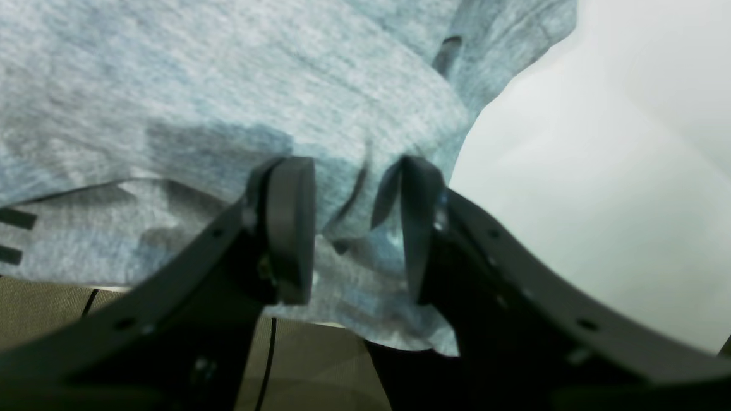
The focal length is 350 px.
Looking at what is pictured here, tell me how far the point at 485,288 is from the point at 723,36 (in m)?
0.207

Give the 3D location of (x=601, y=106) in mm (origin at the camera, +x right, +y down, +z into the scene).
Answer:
(116, -49, 165)

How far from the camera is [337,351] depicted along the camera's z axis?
907mm

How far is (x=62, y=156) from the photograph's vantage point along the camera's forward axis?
109 millimetres

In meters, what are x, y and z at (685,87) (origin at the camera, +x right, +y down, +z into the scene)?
(0.166, -0.061, 0.171)

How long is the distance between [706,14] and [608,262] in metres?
0.139

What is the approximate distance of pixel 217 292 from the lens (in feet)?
0.235

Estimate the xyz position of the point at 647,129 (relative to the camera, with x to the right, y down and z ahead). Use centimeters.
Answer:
(15.0, -4.0, 17.7)

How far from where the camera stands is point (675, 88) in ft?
0.558

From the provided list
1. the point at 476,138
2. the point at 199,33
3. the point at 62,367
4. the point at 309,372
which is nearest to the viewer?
the point at 62,367

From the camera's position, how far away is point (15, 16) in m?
0.094

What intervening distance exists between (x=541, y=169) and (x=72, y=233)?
200 millimetres

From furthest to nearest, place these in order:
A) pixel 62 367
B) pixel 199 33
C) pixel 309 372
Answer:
pixel 309 372
pixel 199 33
pixel 62 367

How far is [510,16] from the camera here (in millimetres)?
120

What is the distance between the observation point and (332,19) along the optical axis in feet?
0.365

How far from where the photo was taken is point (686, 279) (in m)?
0.238

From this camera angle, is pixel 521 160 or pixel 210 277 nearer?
pixel 210 277

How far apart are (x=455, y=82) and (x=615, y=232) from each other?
0.498ft

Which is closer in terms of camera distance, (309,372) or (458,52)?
(458,52)

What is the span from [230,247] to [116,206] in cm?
7.3

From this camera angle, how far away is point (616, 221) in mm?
200

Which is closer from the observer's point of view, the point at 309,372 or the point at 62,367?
the point at 62,367

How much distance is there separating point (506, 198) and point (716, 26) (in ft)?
0.432
